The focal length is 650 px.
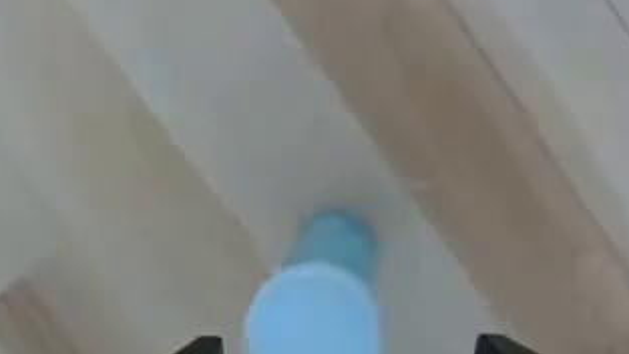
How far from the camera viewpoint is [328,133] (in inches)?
6.94

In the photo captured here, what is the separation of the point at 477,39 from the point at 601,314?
0.08m

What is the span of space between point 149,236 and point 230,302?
1.19 inches

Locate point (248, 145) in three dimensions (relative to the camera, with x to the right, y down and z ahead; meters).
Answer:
(-0.018, -0.008, 0.179)

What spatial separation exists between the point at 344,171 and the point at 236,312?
0.172 feet

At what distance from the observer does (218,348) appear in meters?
0.10

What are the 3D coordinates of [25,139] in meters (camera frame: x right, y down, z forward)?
(-0.083, -0.011, 0.184)

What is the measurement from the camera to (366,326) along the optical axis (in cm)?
12.3

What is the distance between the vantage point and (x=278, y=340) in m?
0.12

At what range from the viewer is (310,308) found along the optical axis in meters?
0.12

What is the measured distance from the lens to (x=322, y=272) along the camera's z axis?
125 millimetres

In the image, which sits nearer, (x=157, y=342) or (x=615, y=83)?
(x=615, y=83)

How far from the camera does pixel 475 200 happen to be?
0.18m

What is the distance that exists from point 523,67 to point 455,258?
0.05 m

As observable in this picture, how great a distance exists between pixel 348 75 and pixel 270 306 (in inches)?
2.84

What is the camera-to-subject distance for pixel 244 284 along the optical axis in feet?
0.61

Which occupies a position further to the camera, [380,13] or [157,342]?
[157,342]

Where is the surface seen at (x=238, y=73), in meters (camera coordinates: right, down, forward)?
(-0.020, -0.027, 0.176)

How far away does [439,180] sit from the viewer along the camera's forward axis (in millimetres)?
176

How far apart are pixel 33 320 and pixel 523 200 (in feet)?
0.49
